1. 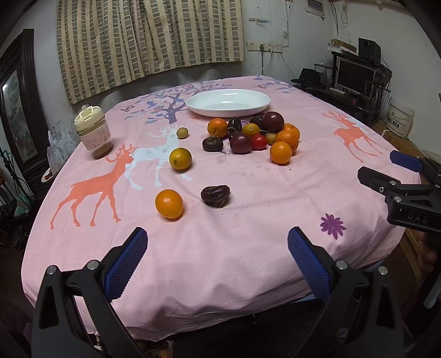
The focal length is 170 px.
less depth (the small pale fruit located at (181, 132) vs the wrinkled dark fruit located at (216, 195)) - The wrinkled dark fruit.
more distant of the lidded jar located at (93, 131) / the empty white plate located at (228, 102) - The empty white plate.
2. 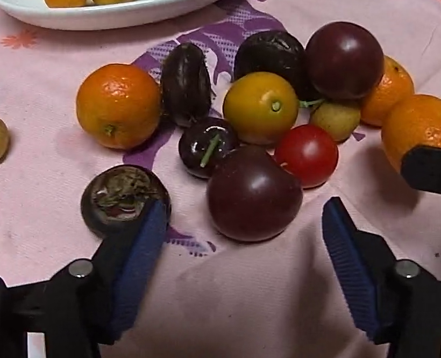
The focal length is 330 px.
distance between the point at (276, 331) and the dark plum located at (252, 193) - 6 cm.
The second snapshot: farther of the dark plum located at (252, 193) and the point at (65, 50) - The point at (65, 50).
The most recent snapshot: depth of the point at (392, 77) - 16 cm.
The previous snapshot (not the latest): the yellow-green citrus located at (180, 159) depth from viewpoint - 26 cm.
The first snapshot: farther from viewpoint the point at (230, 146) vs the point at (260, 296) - The point at (230, 146).
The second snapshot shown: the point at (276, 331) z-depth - 12 cm.
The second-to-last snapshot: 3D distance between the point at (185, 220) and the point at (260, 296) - 12 cm.
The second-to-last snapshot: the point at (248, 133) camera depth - 32 cm.
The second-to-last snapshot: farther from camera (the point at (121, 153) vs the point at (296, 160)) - The point at (121, 153).
